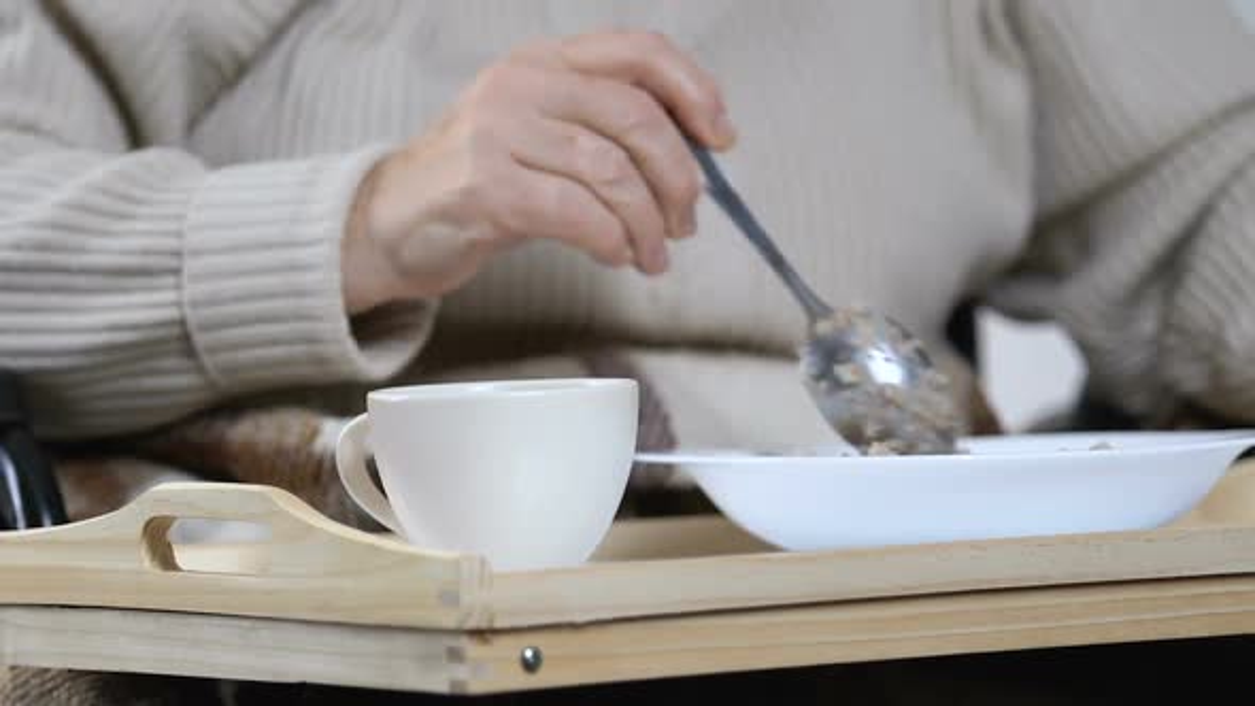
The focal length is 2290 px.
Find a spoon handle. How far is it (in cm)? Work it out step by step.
Pixel: (756, 234)
Edges: (690, 141), (822, 317)
Apparent size = √((822 − 690)² + (317 − 141)²) = 220 px
Actual size ≈ 9.3 cm
Distance = focal length × actual size / apparent size = 2290 × 9.3 / 220 = 96.8 cm
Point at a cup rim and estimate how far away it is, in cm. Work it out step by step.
Pixel: (498, 390)
Edges: (366, 394), (634, 383)
Apparent size = √((634 − 366)² + (394 − 383)²) = 268 px
Actual size ≈ 8.7 cm
Distance = focal length × actual size / apparent size = 2290 × 8.7 / 268 = 74.3 cm
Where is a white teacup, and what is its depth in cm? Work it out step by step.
Pixel: (496, 466)
Edges: (337, 466), (630, 464)
Apparent size = √((630 − 337)² + (466 − 464)²) = 293 px
Actual size ≈ 9.1 cm
Distance = focal length × actual size / apparent size = 2290 × 9.1 / 293 = 71.1 cm
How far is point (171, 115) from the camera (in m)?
1.064
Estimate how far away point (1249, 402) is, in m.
1.197
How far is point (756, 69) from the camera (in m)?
1.160
